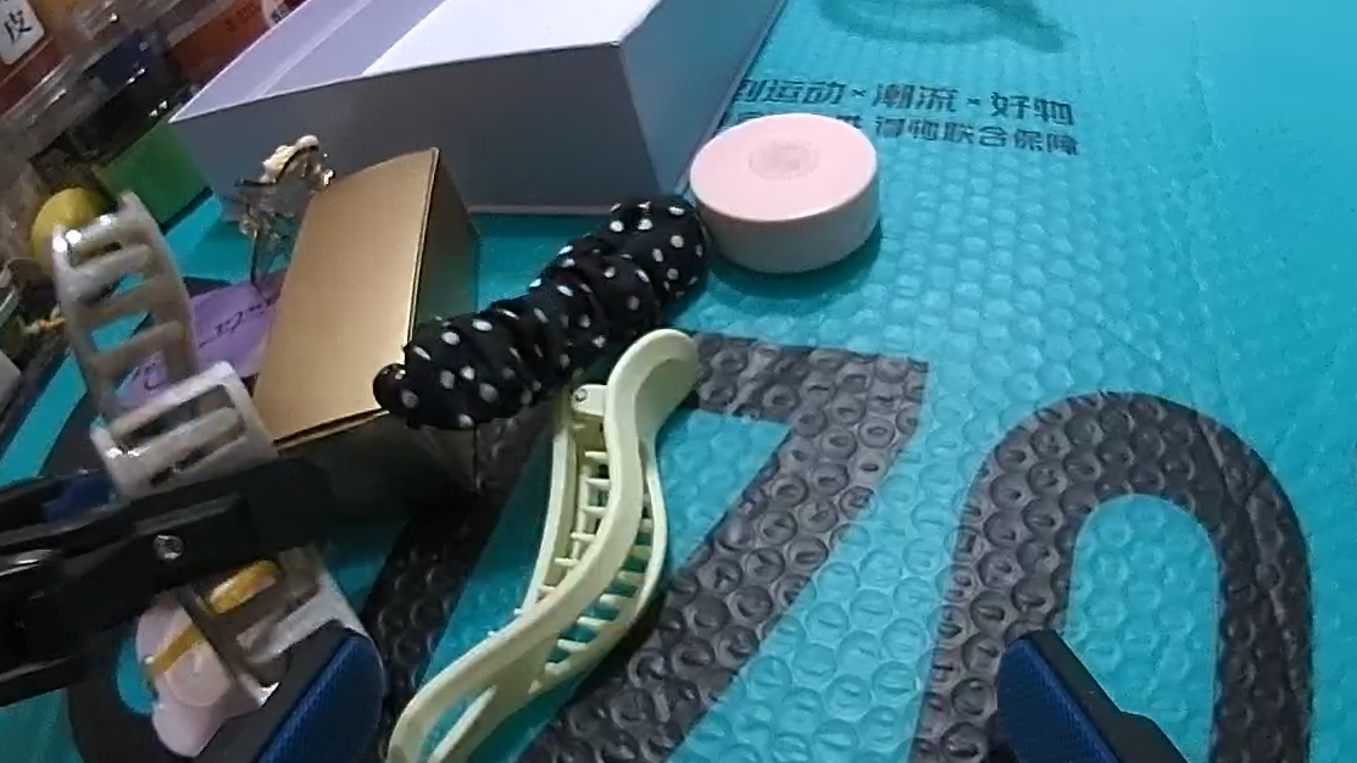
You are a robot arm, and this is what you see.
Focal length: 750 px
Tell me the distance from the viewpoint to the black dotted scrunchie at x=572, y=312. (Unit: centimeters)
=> About 16.3 cm.
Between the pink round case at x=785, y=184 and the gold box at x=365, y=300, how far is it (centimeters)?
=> About 10.7 cm.
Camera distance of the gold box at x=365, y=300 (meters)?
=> About 0.165 m.
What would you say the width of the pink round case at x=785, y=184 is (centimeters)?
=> About 4.7 cm.
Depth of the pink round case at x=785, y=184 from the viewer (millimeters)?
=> About 181 mm.
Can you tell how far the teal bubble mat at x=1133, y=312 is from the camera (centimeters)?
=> About 16.3 cm.
